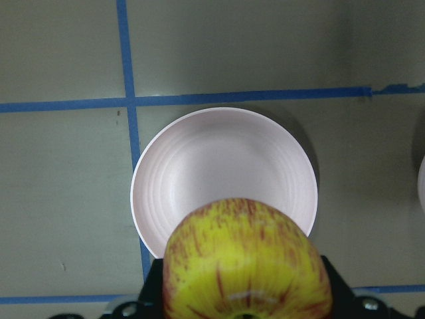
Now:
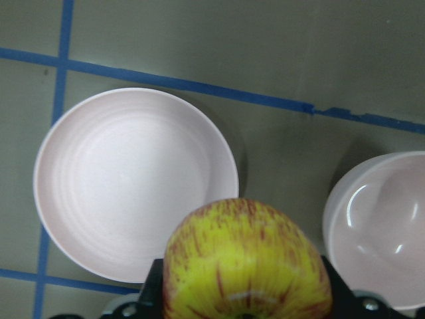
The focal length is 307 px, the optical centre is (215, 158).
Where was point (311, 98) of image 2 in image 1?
[367, 80]
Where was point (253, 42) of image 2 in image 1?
[300, 41]
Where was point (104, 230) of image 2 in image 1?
hidden
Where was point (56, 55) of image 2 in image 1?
[124, 96]
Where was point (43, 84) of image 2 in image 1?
[118, 124]
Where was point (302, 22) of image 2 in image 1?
[344, 11]
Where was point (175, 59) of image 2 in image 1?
[231, 74]
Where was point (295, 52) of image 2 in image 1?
[343, 40]
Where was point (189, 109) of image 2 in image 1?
[256, 117]
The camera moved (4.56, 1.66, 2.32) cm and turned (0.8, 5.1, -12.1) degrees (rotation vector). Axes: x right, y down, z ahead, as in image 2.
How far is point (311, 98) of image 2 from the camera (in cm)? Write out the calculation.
In image 1: (367, 80)
Lens distortion: small
Without the rotation = (367, 80) rotated by (-0.8, -5.1, 12.1) degrees = (346, 117)
Parallax in x = 346 - 311 = 35 px
Pixels from centre = 346 - 215 = 131 px
Depth = (focal length * move right - pixels from centre * move ahead) / parallax = (307 * 4.56 - 131 * 2.32) / 35 = (1399.92 - 303.92) / 35 = 1096 / 35 = 31.3 cm
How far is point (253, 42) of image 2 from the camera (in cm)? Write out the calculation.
In image 1: (300, 41)
Lens distortion: small
Without the rotation = (300, 41) rotated by (-0.8, -5.1, 12.1) degrees = (292, 65)
Parallax in x = 292 - 253 = 39 px
Pixels from centre = 292 - 215 = 77 px
Depth = (focal length * move right - pixels from centre * move ahead) / parallax = (307 * 4.56 - 77 * 2.32) / 39 = (1399.92 - 178.64) / 39 = 1221.28 / 39 = 31.3 cm
